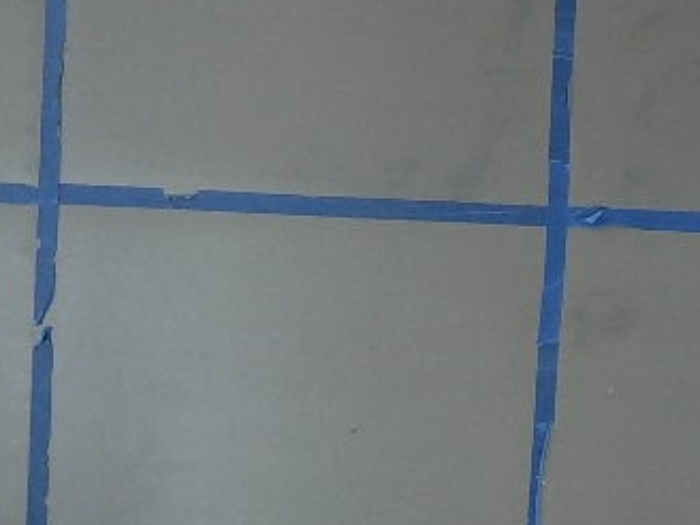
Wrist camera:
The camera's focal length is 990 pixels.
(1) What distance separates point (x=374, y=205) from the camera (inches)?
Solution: 18.9 in
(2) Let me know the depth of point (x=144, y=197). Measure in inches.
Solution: 19.2 in
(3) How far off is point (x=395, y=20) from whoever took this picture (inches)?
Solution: 18.6 in
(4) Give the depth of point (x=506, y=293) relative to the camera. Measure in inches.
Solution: 18.8 in
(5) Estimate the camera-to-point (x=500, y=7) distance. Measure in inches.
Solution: 18.4 in
